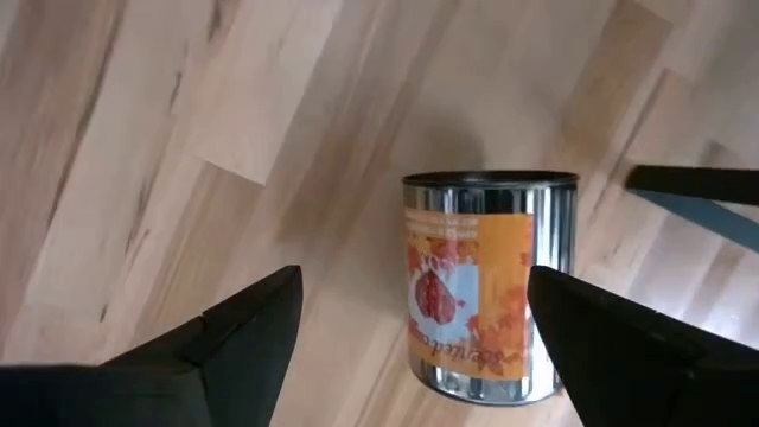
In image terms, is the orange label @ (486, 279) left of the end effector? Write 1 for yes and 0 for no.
0

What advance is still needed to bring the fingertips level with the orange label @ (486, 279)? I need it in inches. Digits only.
1.3

